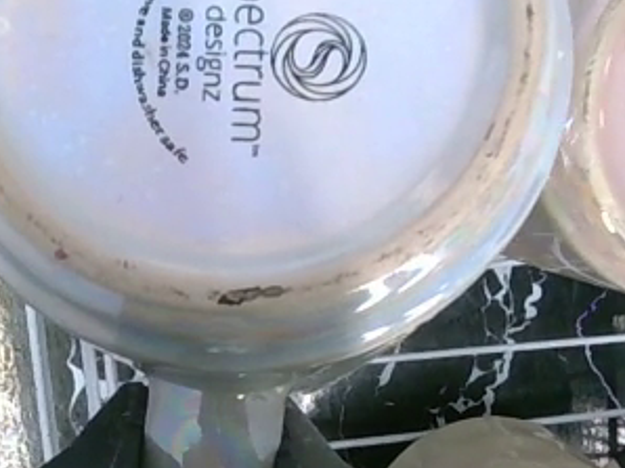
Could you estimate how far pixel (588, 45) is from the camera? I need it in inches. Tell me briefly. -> About 6.5 inches.
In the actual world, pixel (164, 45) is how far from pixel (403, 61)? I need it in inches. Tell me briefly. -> Roughly 1.2 inches.
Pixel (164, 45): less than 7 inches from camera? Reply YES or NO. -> YES
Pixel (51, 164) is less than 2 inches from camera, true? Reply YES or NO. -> NO
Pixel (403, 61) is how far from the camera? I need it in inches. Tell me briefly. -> Depth: 4.2 inches.
